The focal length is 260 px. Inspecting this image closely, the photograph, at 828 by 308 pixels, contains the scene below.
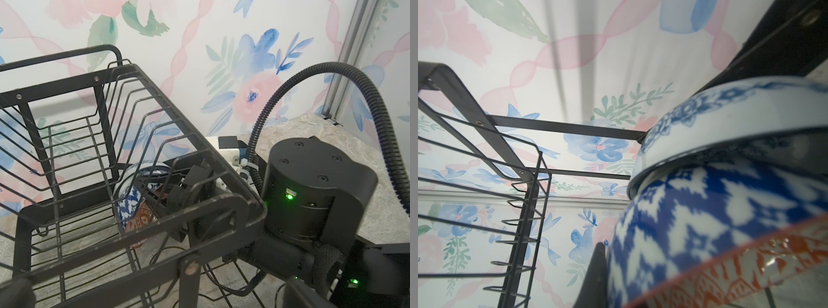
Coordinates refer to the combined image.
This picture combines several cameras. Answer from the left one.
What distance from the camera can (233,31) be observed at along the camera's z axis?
51.2 cm

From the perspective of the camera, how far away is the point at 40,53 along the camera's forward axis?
0.353 metres

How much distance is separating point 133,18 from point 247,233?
0.375 meters

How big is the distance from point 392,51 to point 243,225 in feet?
2.120

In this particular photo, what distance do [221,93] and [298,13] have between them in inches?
8.46

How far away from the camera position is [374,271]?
0.737ft

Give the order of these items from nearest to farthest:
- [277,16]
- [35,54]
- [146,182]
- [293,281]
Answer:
1. [293,281]
2. [146,182]
3. [35,54]
4. [277,16]

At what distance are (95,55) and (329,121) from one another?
0.620 meters

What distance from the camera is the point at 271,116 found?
0.691 metres

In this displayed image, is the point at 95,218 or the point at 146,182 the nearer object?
the point at 146,182

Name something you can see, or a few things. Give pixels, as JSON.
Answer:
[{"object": "blue-and-white bowl", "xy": [130, 201]}, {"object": "red-orange bowl", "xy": [144, 223]}]

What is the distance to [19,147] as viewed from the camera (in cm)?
36.8

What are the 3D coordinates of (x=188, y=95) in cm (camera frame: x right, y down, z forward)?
(-3.8, -11.3, 53.5)

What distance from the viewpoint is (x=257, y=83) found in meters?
0.613

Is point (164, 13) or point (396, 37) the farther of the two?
point (396, 37)

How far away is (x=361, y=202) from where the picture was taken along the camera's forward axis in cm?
18.5

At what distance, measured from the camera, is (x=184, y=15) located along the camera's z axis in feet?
1.457

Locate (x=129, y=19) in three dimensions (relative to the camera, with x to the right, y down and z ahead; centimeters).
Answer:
(-12.6, -20.5, 39.9)
